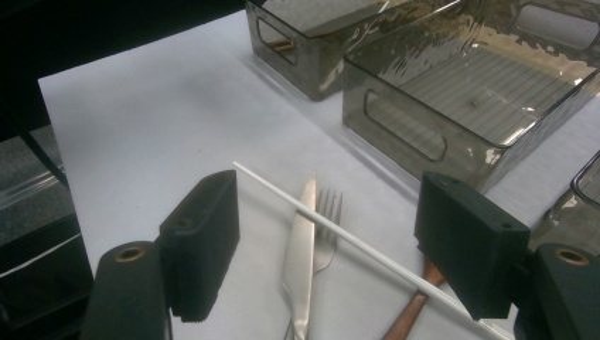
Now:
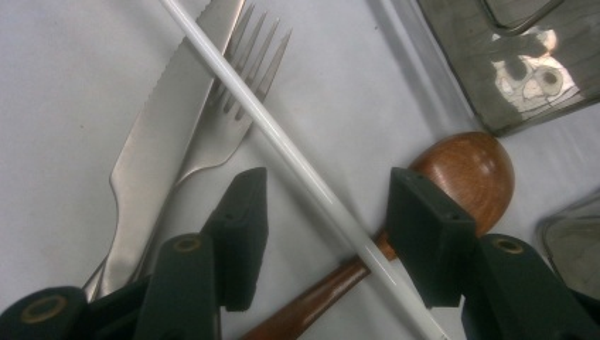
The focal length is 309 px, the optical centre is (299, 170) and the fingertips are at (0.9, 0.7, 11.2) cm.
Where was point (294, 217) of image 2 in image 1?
[376, 281]
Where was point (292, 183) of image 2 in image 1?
[367, 264]
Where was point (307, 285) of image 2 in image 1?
[399, 311]
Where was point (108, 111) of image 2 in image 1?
[264, 256]
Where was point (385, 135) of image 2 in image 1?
[405, 226]
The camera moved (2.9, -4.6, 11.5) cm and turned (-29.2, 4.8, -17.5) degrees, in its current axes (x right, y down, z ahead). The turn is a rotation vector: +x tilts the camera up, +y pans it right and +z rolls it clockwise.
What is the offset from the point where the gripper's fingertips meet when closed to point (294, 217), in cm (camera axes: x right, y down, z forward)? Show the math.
Match in image 1: (376, 281)
Lens distortion: small
With the camera's turn undone = (376, 281) rotated by (29.2, -4.8, 17.5) degrees = (334, 133)
Parallax in y = 133 - 217 = -84 px
Pixels from centre = 133 - 170 = -37 px
Depth = (focal length · move down - pixels from centre · move ahead) / parallax = (309 · (-4.6) - (-37) · 11.5) / (-84) = (-1421.4 - (-425.5)) / (-84) = -995.9 / (-84) = 11.9 cm
Right of the camera = (x - centre x) · depth / focal length = (294 - 299) · 11.9 / 309 = -0.2 cm
Down from the camera = (y - centre y) · depth / focal length = (217 - 170) · 11.9 / 309 = 1.8 cm
Offset = (right, down, depth) - fingertips = (-0.2, 1.8, 11.9) - (0.9, 0.7, 11.2) = (-1.1, 1.1, 0.7) cm
Is that point where the fingertips would close? maybe
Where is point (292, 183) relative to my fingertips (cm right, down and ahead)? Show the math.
Match in image 1: (367, 264)
Lens distortion: small
With the camera's turn undone = (367, 264) rotated by (29.2, -4.8, 17.5) degrees = (332, 117)
Parallax in y = 117 - 183 = -66 px
Pixels from centre = 117 - 170 = -53 px
Depth = (focal length · move down - pixels from centre · move ahead) / parallax = (309 · (-4.6) - (-53) · 11.5) / (-66) = (-1421.4 - (-609.5)) / (-66) = -811.9 / (-66) = 12.3 cm
Right of the camera = (x - centre x) · depth / focal length = (292 - 299) · 12.3 / 309 = -0.3 cm
Down from the camera = (y - centre y) · depth / focal length = (183 - 170) · 12.3 / 309 = 0.5 cm
Offset = (right, down, depth) - fingertips = (-0.3, 0.5, 12.3) - (0.9, 0.7, 11.2) = (-1.2, -0.2, 1.1) cm
Is that point where the fingertips would close? maybe
